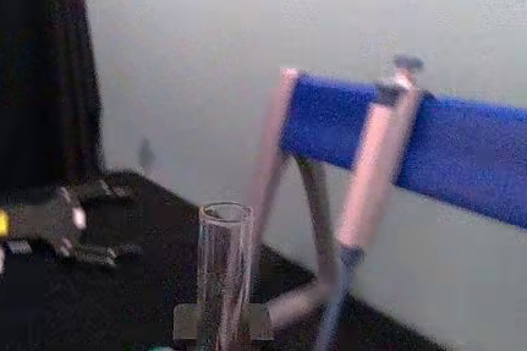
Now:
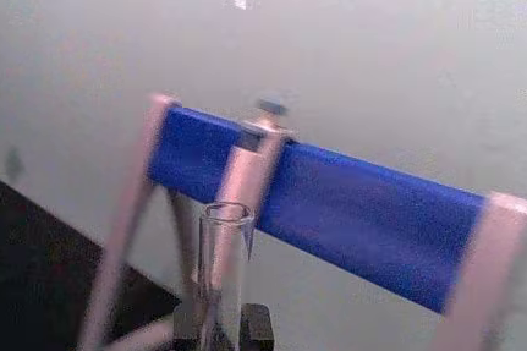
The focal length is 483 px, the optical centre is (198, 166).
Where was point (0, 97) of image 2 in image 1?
[131, 92]
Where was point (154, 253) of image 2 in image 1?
[286, 227]
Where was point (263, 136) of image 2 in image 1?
[400, 92]
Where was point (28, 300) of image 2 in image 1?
[173, 271]
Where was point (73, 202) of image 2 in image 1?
[204, 184]
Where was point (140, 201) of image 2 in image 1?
[273, 173]
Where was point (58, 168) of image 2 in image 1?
[187, 153]
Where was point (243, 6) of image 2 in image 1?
out of view
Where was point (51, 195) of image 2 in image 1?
[183, 179]
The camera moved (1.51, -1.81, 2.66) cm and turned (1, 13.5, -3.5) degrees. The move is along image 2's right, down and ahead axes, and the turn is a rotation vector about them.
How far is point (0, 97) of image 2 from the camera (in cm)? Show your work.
Match in image 1: (131, 92)
Lens distortion: small
Without the rotation = (131, 92) rotated by (-1, -13.5, 3.5) degrees = (14, 88)
Parallax in x = 14 - 0 = 14 px
Pixels from centre = 14 - 198 = -184 px
Depth = (focal length × move right - pixels from centre × move ahead) / parallax = (483 × 1.51 - (-184) × 2.66) / 14 = (729.33 - (-489.44)) / 14 = 1218.77 / 14 = 87.1 cm
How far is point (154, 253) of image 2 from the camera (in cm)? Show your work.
Match in image 1: (286, 227)
Lens distortion: small
Without the rotation = (286, 227) rotated by (-1, -13.5, 3.5) degrees = (167, 236)
Parallax in y = 236 - 253 = -17 px
Pixels from centre = 236 - 166 = 70 px
Depth = (focal length × move down - pixels from centre × move ahead) / parallax = (483 × (-1.81) - 70 × 2.66) / (-17) = (-874.23 - 186.2) / (-17) = -1060.43 / (-17) = 62.4 cm
